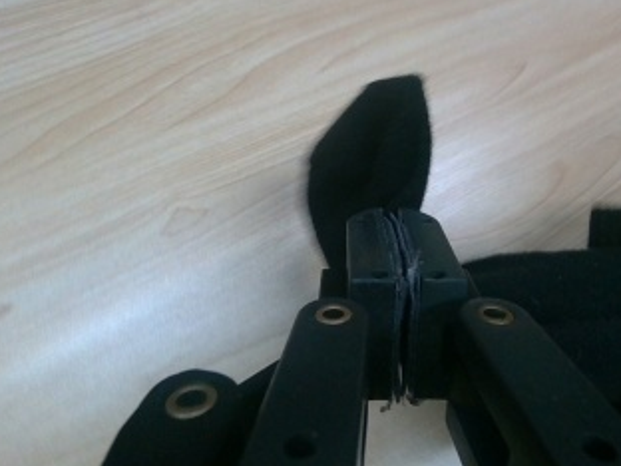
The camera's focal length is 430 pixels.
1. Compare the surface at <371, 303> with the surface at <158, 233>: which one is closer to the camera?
The surface at <371, 303>.
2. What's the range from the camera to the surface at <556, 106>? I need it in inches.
8.7 inches.
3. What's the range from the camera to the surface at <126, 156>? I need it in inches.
8.2 inches.
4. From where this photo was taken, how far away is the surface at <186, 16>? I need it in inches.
9.5 inches.
